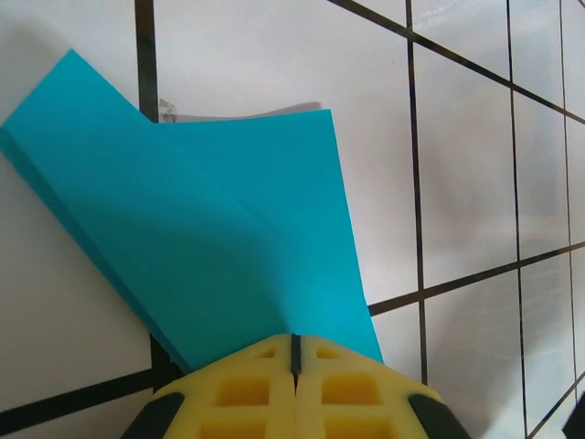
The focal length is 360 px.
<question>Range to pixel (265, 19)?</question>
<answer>0.095 meters</answer>
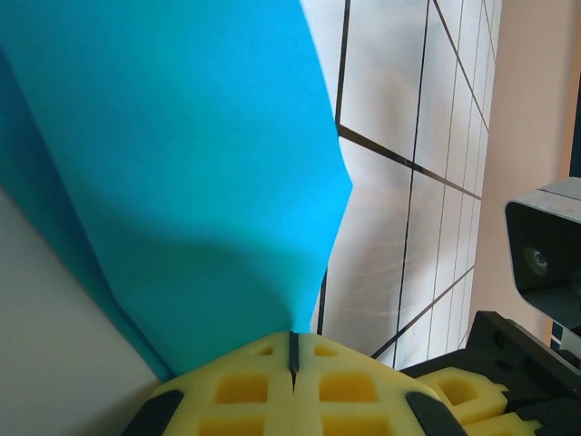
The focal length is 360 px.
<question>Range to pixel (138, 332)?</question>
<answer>0.065 meters</answer>
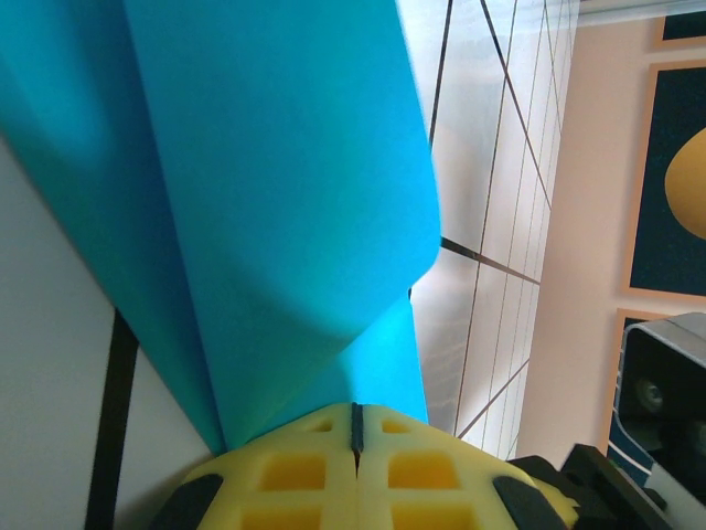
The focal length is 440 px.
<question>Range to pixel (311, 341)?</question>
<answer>0.076 meters</answer>
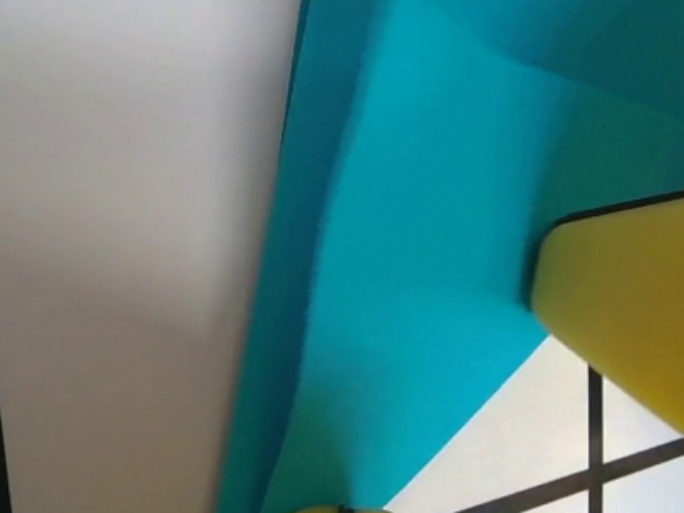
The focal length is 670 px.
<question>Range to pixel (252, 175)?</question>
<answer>0.087 meters</answer>
